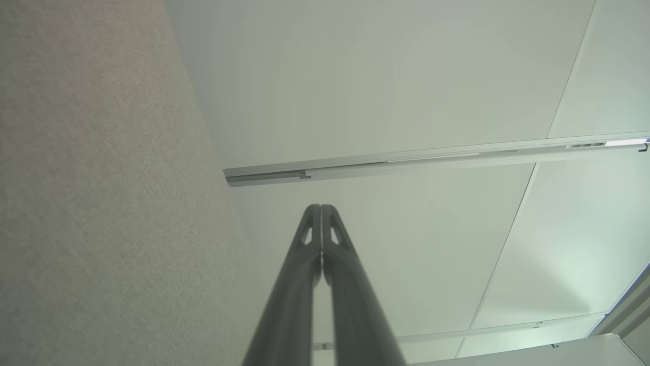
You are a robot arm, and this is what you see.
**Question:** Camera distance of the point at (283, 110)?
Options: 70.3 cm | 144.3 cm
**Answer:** 70.3 cm

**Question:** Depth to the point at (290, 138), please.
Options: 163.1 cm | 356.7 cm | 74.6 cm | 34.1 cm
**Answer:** 74.6 cm

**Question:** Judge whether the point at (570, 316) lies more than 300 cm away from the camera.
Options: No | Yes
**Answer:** No

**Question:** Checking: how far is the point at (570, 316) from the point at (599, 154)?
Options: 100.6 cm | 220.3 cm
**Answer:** 100.6 cm

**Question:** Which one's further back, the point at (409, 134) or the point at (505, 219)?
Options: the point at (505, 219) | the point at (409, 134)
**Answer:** the point at (505, 219)

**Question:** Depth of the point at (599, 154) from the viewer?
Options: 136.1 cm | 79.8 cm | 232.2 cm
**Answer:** 79.8 cm

